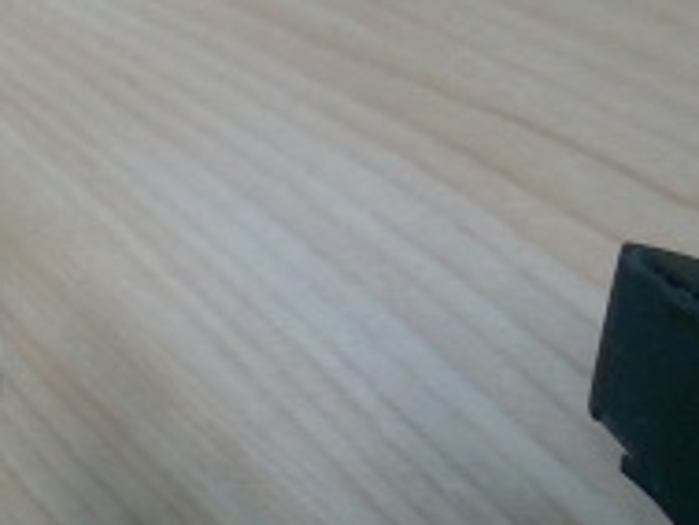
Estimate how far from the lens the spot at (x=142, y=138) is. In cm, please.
16.8
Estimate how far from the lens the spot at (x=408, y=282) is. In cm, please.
14.5
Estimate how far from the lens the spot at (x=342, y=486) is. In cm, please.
12.2
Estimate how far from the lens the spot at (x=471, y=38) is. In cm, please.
18.7
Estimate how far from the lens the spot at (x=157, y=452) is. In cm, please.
12.5
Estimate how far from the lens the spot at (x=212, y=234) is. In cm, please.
15.2
